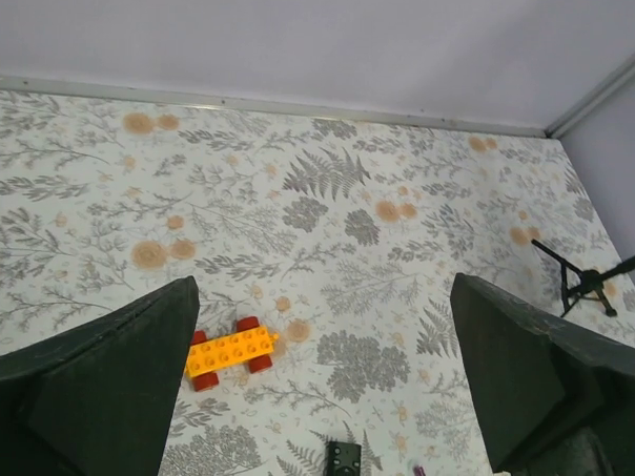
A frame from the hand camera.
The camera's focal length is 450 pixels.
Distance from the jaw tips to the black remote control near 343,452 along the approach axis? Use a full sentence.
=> The forward offset of the black remote control near 343,452 from the gripper's fingertips along the gripper's axis is 2.0 in.
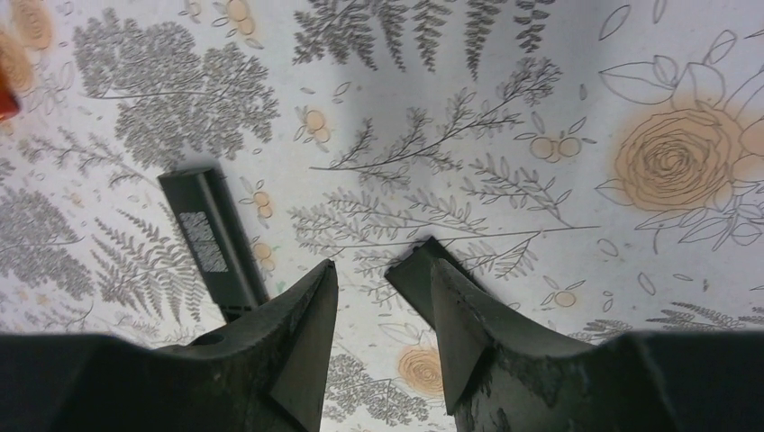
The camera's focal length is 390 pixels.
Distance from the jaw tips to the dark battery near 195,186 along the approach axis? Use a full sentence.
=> The forward offset of the dark battery near 195,186 from the gripper's fingertips along the gripper's axis is 2.8 in.
